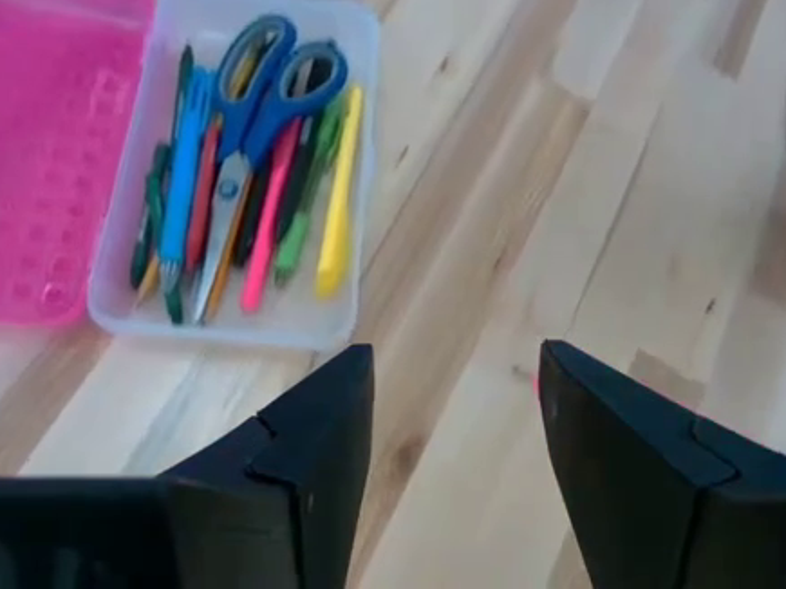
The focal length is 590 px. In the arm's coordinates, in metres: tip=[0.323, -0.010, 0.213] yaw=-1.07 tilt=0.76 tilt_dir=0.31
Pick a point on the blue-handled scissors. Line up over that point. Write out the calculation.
Blue-handled scissors: at (268, 73)
Going straight down, the gripper lands at: (358, 462)
Offset right in the image ≈ -0.063 m
Offset up in the image ≈ 0.217 m
Image right, in the arm's axes = (cos(yaw), sin(yaw)) = (cos(-1.07), sin(-1.07)) = (0.480, -0.877)
Image up, in the arm's axes = (-sin(yaw), cos(yaw)) = (0.877, 0.480)
Move = offset right × image right + offset up × image up = -0.063 × (0.480, -0.877) + 0.217 × (0.877, 0.480) = (0.160, 0.159) m
Target = tip + move = (0.323, -0.010) + (0.160, 0.159) = (0.483, 0.149) m
Distance to move = √(0.160² + 0.159²) = 0.226 m
Lined up to begin with (within 0.02 m)? 0.226 ≥ 0.02, so no
